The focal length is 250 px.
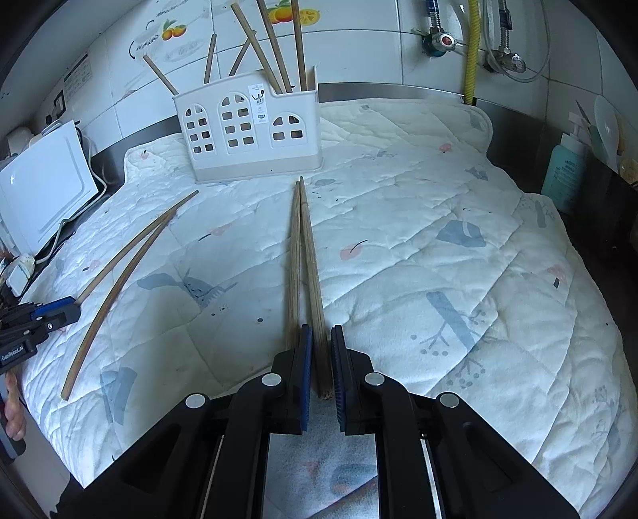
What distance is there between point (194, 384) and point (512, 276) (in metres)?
0.221

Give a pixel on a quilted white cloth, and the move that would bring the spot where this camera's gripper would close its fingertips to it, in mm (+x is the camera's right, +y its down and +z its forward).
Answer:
(419, 224), offset (85, -77, 65)

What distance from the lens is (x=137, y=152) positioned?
406 millimetres

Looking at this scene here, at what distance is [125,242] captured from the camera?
0.742 ft

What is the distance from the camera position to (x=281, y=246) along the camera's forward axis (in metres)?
0.188

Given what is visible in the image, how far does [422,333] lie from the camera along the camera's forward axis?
0.121m

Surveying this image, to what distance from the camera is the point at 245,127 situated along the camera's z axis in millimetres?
257

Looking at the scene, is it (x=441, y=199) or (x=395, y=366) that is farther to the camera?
(x=441, y=199)

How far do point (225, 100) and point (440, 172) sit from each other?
0.289 meters

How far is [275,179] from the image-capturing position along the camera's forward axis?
28.6cm

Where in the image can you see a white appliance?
(44, 192)

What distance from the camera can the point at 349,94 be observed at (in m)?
0.330

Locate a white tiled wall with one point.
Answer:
(359,40)

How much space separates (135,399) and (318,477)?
11.1 centimetres

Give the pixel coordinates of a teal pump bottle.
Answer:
[564, 172]

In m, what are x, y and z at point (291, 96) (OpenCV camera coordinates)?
(-0.031, -0.201, 0.230)

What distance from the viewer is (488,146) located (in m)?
0.325

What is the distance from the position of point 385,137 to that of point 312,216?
25.2 centimetres

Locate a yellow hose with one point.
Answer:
(472, 44)

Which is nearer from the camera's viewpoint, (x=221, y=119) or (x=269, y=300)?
(x=269, y=300)

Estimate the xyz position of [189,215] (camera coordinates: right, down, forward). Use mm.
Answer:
(-145, -64, 246)

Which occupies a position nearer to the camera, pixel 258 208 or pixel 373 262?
pixel 373 262
